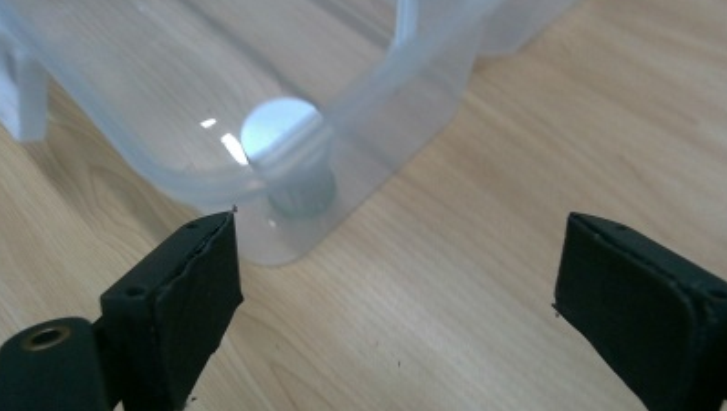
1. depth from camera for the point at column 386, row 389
7.4 inches
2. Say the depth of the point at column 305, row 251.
8.5 inches
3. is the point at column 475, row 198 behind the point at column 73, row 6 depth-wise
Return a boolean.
False
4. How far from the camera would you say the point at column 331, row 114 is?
5.4 inches
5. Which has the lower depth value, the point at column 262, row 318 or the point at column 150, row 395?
The point at column 150, row 395
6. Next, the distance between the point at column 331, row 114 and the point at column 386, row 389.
5.1 inches
